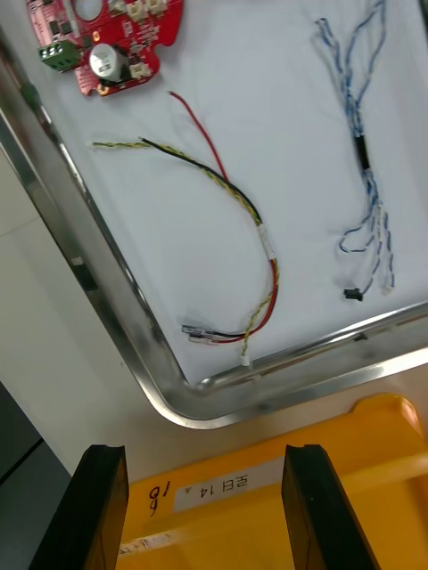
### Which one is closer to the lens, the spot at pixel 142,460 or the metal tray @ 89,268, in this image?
metal tray @ 89,268

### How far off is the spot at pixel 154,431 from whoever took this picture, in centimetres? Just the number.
29

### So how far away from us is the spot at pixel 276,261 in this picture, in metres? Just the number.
0.23

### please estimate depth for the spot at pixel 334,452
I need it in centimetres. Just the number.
24

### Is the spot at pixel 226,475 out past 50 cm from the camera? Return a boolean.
false

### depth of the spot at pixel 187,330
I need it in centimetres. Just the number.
25

